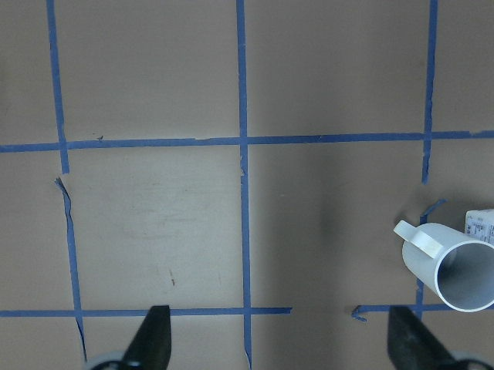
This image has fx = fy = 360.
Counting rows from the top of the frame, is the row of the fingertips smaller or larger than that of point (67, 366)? The row number is smaller for the fingertips.
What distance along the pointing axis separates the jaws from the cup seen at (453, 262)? Moving straight along its axis, the tool tip reaches the level of the cup seen at (453, 262) after 31.2 centimeters.
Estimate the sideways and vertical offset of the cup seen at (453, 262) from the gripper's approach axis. The alignment correction needed for the cup seen at (453, 262) in the tool frame is 26.2 centimeters right and 7.9 centimeters down.
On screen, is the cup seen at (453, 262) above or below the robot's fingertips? The cup seen at (453, 262) appears above the robot's fingertips in the picture.
